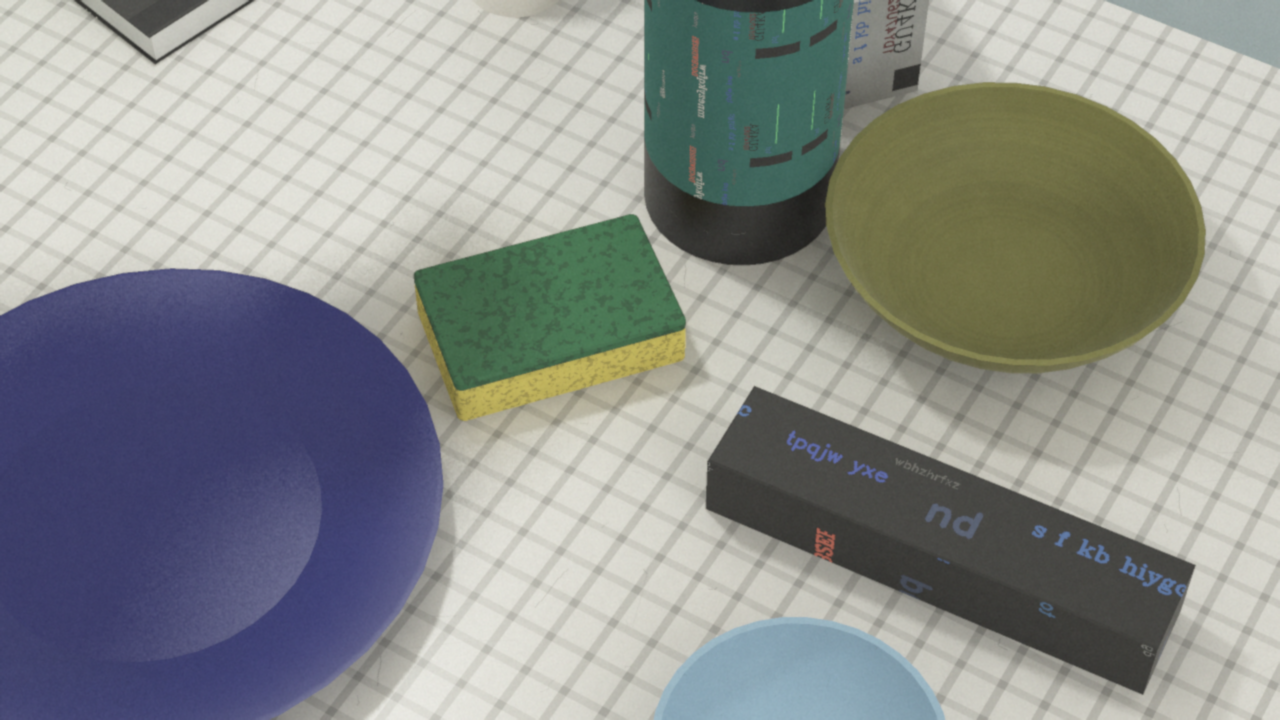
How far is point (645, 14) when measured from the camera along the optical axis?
100.6 centimetres

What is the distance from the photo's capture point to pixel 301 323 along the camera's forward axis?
3.391 ft

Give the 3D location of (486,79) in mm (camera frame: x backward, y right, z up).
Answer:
(-1149, -74, 134)

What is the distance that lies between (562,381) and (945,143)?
0.21 m

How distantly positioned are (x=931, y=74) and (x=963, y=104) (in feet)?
0.22

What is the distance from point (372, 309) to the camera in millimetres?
1060

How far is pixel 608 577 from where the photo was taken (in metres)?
0.97

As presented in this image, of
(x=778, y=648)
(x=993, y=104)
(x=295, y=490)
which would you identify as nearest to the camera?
(x=778, y=648)

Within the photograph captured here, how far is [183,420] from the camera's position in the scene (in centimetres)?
101.7

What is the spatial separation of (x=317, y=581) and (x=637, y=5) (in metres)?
0.36

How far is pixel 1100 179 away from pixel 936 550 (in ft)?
0.76

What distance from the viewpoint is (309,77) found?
115.0 cm

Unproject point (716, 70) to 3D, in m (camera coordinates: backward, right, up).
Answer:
(-0.983, 0.031, 0.119)

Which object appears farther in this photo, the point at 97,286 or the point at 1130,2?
the point at 1130,2

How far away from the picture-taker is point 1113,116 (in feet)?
3.52

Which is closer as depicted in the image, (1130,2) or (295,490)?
(295,490)

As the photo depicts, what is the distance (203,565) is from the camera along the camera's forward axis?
0.97m
